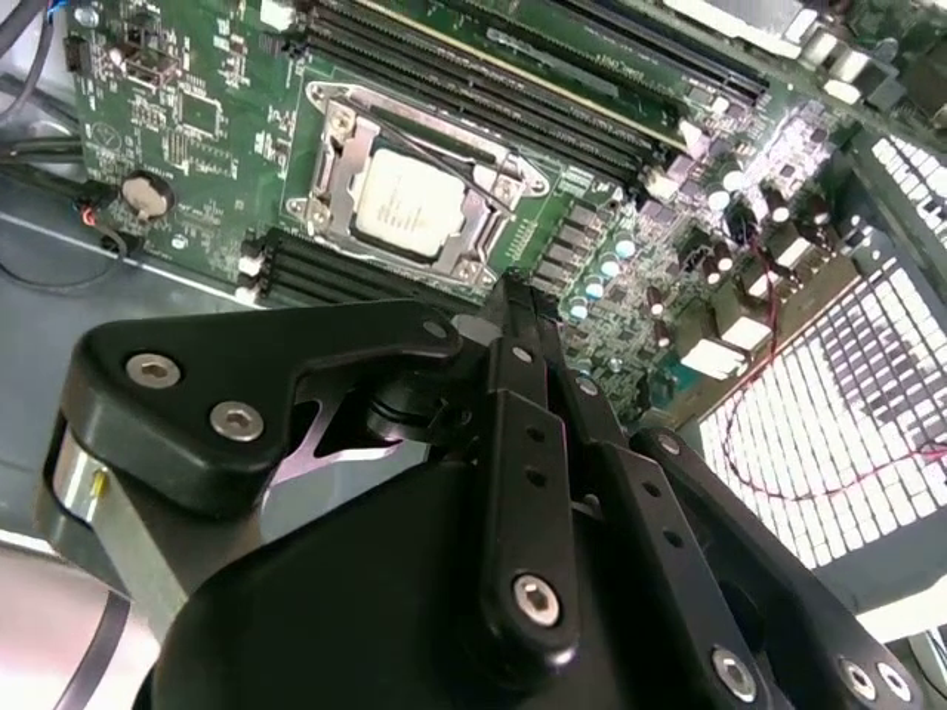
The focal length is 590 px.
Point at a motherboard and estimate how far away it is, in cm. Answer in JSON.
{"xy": [626, 151], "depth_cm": 22.3}
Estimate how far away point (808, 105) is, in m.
0.207
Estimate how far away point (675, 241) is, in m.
0.253
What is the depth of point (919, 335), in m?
0.182
